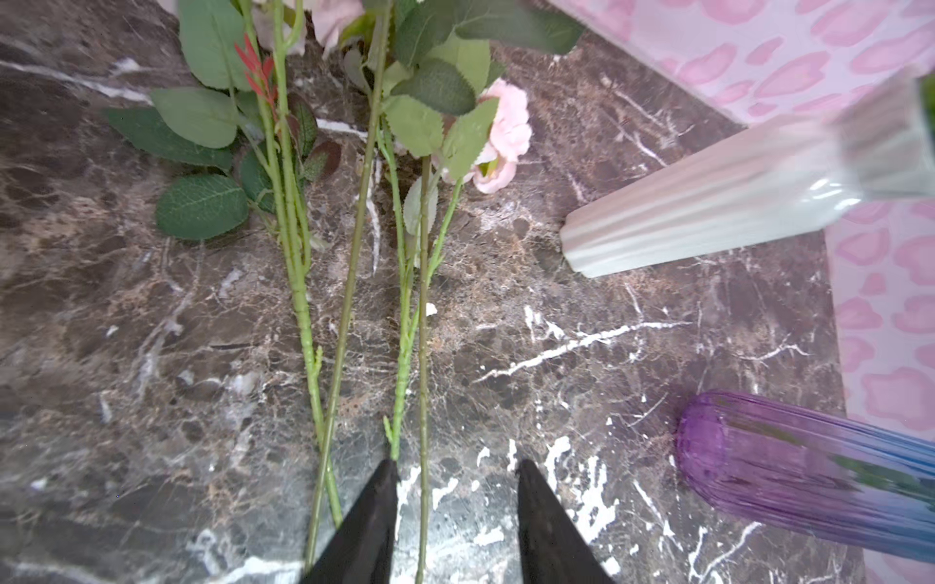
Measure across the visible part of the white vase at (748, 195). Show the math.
Real span ~ 5.6 cm
Opposite edges: (731, 137), (762, 242)
Span in pixels = sqrt((762 - 731)**2 + (242 - 137)**2) = 109 px
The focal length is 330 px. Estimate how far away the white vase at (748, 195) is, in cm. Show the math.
Distance = focal length * real span / span in pixels = 330 * 5.6 / 109 = 17.0 cm
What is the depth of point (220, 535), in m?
0.160
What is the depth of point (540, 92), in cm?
29.5
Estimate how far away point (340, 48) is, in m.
0.208
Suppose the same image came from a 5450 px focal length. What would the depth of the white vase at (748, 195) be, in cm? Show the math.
Distance = focal length * real span / span in pixels = 5450 * 5.6 / 109 = 280.0 cm
